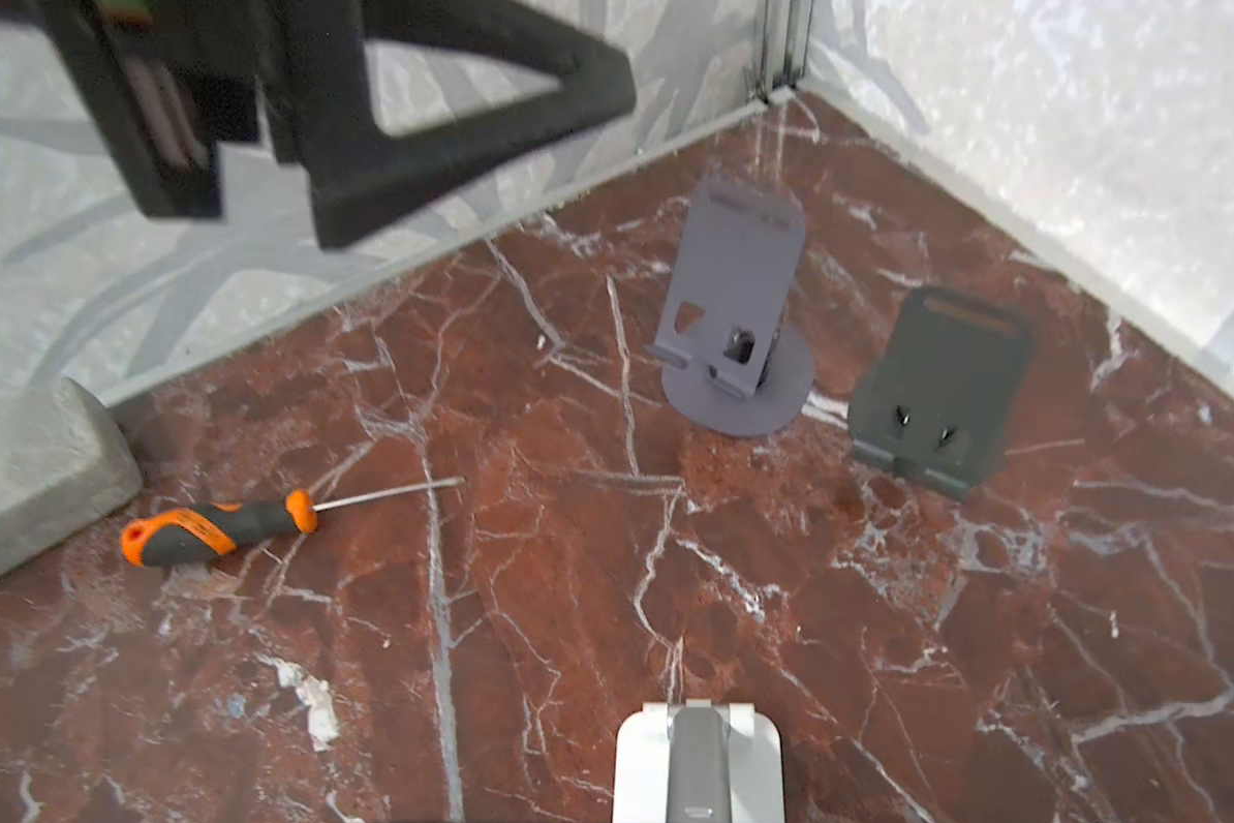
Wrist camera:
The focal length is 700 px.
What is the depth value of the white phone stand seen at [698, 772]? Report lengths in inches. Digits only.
9.4
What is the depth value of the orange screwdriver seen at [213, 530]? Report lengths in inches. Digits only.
12.7
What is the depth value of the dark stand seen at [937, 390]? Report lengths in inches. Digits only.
12.6
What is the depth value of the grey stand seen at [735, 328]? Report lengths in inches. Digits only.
13.2
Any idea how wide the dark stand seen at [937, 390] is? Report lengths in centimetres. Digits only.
6.3
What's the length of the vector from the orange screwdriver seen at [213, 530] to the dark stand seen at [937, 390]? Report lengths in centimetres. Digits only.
34.1
